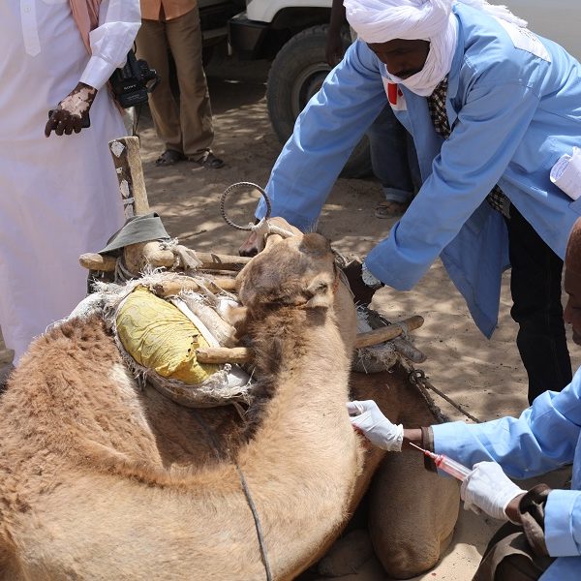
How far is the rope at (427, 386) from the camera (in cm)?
384.4
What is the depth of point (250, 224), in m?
3.422
